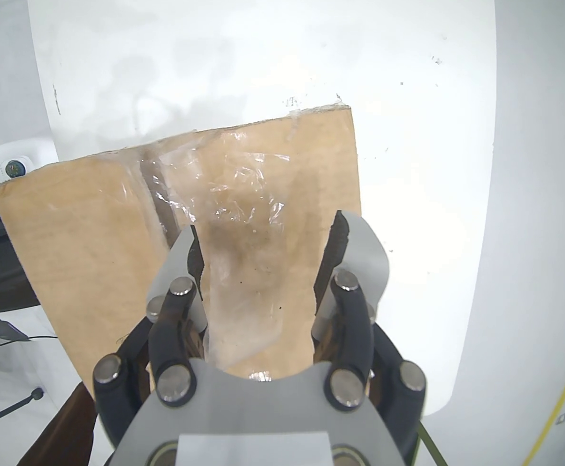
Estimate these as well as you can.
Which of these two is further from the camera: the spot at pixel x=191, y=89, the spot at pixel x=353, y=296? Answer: The spot at pixel x=191, y=89 is farther.
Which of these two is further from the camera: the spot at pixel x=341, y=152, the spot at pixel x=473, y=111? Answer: The spot at pixel x=473, y=111 is farther.
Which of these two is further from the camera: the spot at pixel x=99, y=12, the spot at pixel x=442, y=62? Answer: The spot at pixel x=442, y=62 is farther.
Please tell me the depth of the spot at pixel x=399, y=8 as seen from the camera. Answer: Its depth is about 10.1 inches.
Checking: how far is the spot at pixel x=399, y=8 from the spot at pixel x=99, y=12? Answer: approx 14.1 inches
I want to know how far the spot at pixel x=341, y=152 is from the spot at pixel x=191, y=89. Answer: 8.9 inches or so.
